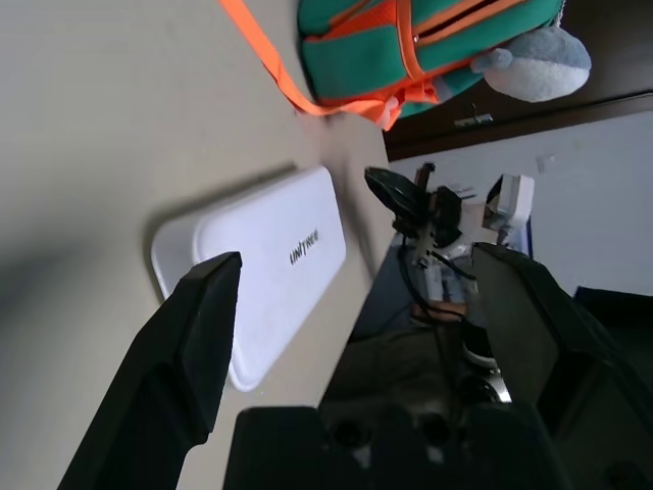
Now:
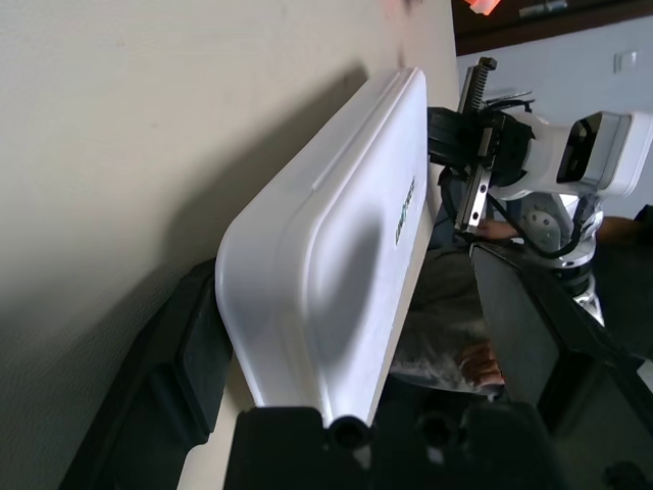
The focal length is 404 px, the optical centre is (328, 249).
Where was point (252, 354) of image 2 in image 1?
hidden
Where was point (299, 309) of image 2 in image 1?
hidden
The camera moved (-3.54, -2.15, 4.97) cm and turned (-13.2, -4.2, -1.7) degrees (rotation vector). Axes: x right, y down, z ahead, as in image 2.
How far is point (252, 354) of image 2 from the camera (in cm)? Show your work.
Match in image 1: hidden, so can't triangulate
Estimated depth ≈ 10.7 cm
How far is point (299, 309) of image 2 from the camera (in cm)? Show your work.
Match in image 1: hidden, so can't triangulate
Estimated depth ≈ 9.4 cm
